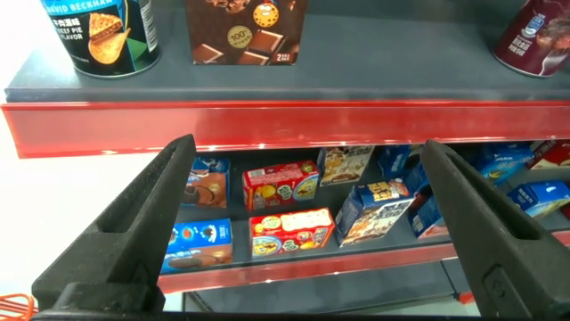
Of the spot at pixel (190, 78) and the spot at pixel (377, 252), the camera is closer to the spot at pixel (190, 78).
Of the spot at pixel (506, 206) and the spot at pixel (366, 207), the camera is closer to the spot at pixel (506, 206).
Of the spot at pixel (271, 222) and the spot at pixel (283, 93), the camera is closer to the spot at pixel (283, 93).
Relative to the camera, the spot at pixel (290, 129) sits at a depth of 0.24 m.
A string stretched from the spot at pixel (377, 252) to the spot at pixel (190, 78) would measure 0.51 m.
The spot at pixel (366, 207) and the spot at pixel (506, 206) are 0.40 m apart.
